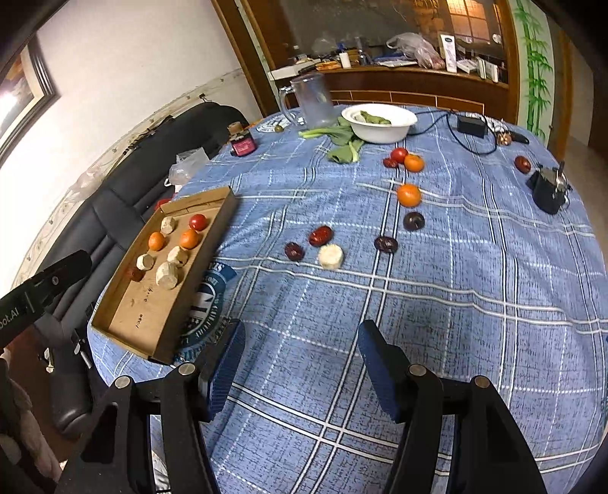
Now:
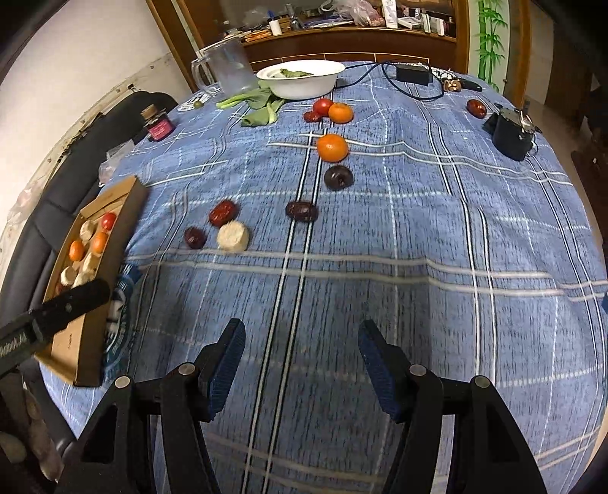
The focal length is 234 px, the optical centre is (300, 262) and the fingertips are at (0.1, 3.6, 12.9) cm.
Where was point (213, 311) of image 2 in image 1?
[309, 312]
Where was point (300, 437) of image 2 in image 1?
[370, 413]
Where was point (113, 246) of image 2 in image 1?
[206, 246]
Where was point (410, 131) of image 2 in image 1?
[468, 187]
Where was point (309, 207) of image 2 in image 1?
[393, 242]
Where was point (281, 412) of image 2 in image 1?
[358, 393]
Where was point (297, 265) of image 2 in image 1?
[380, 284]
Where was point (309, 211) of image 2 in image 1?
[392, 245]
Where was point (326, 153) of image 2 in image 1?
[405, 200]
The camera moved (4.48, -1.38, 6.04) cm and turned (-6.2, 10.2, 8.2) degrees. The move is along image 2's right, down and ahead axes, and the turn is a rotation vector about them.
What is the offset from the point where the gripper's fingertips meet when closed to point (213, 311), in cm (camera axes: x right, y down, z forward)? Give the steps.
In image 1: (309, 312)
Lens distortion: too large to triangulate
Depth by eye ≈ 18.2 cm
Right of the camera ≈ -7.2 cm
Down from the camera ≈ 4.0 cm
From the fingertips = (right, down, depth) - fingertips = (-7.2, 4.0, 18.2) - (0.1, 3.6, 12.9) = (-7.3, 0.4, 5.3) cm
Between the fingers? no
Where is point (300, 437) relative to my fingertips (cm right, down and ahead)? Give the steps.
In image 1: (370, 413)
Lens distortion: too large to triangulate
Depth by eye ≈ 12.2 cm
Right of the camera ≈ 0.0 cm
Down from the camera ≈ 11.5 cm
From the fingertips = (right, down, depth) - fingertips = (0.0, 11.5, 12.2) - (0.1, 3.6, 12.9) = (-0.1, 7.9, -0.7) cm
Between the fingers? no
